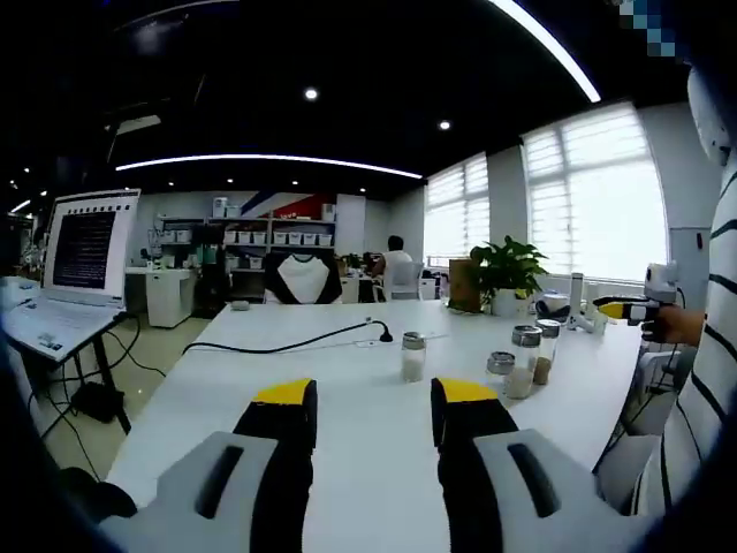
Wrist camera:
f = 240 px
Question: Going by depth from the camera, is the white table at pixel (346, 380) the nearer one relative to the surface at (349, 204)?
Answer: Yes.

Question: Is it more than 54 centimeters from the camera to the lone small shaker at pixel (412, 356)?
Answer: No.

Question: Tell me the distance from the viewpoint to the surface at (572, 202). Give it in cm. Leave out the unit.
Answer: 181

